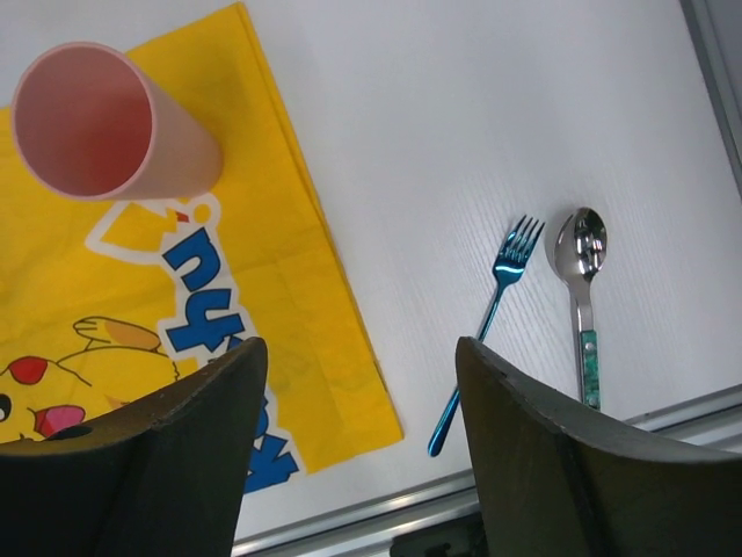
Prompt: I want to add a text label beside the pink cup on its side away from the gripper. Should it go to the right or left of the pink cup?
Response: left

Prompt: Relative to the pink cup, which way, right or left in the camera view, is the gripper's sideways misalignment?
Response: right

